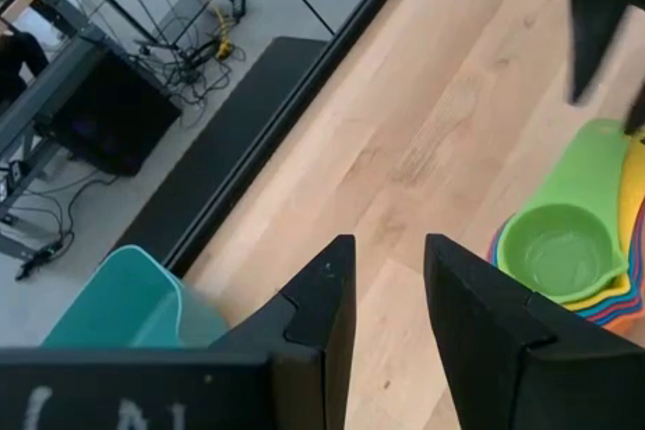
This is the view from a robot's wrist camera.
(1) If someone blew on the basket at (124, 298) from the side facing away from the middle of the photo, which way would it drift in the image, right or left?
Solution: right
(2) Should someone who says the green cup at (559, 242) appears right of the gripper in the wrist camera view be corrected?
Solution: no
